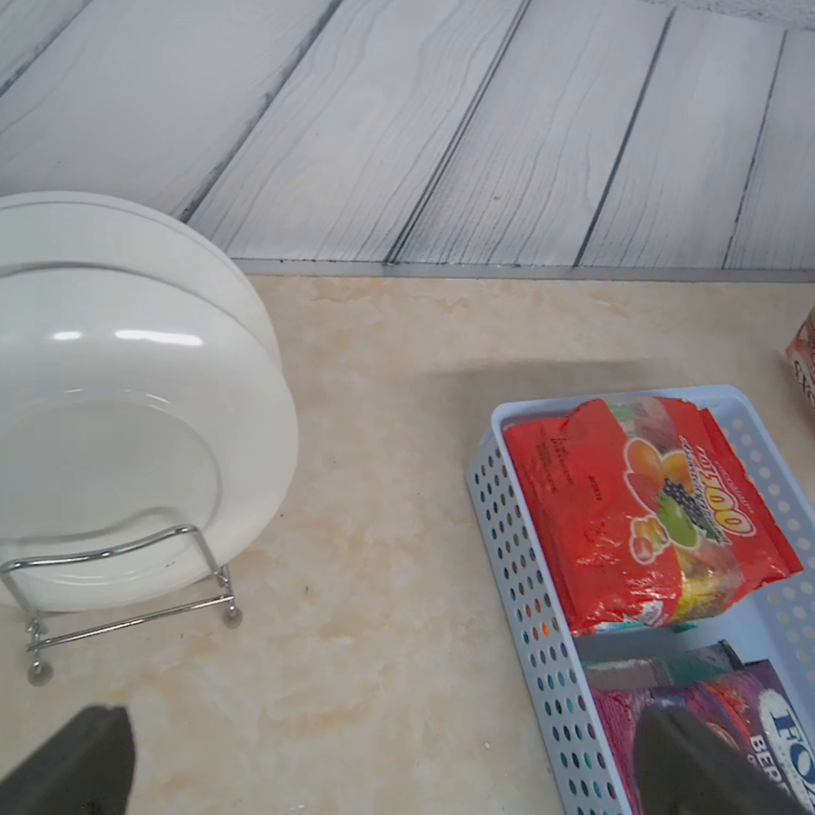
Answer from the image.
Operator: Approach-axis distance from fingertips to the red candy bag at x=661, y=538, please. Report lengths in cm.
Robot: 20.7 cm.
Operator: Align with the red candy bag at x=661, y=538: left or right?
Robot: Right.
